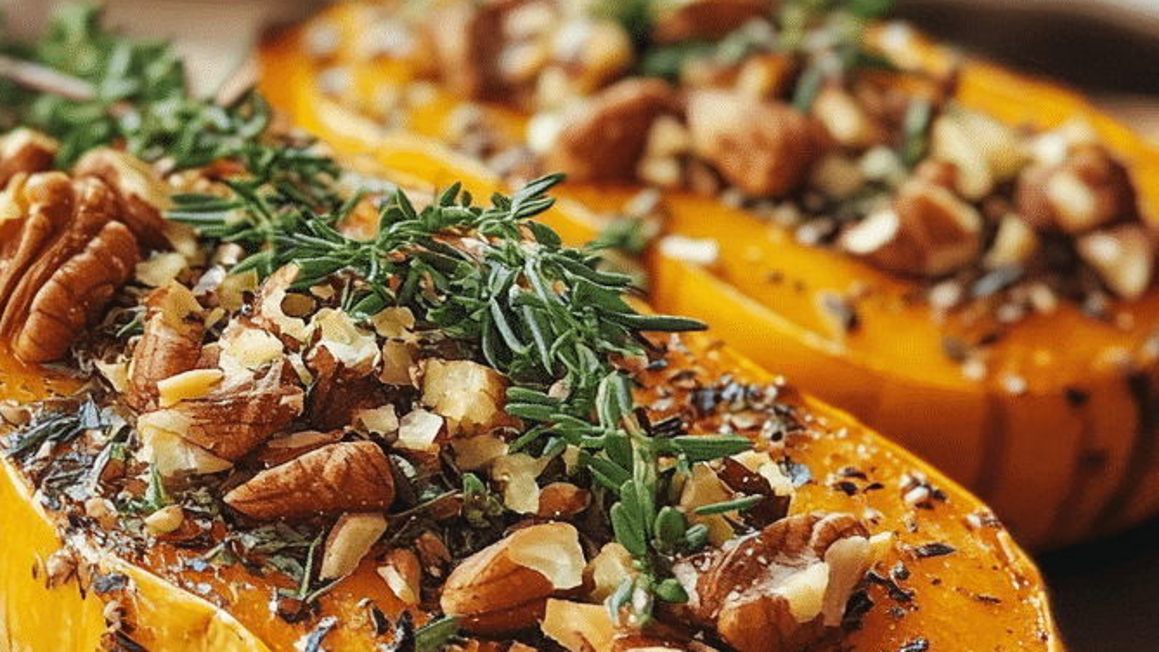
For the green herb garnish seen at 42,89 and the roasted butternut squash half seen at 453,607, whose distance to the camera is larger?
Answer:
The green herb garnish
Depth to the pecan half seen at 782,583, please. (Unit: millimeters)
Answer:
365 mm
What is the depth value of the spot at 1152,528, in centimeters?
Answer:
48.2 cm
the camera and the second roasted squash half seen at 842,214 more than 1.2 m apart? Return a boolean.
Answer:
False
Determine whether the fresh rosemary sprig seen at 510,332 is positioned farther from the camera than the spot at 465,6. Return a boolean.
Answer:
False
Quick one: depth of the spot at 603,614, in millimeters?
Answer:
364 mm
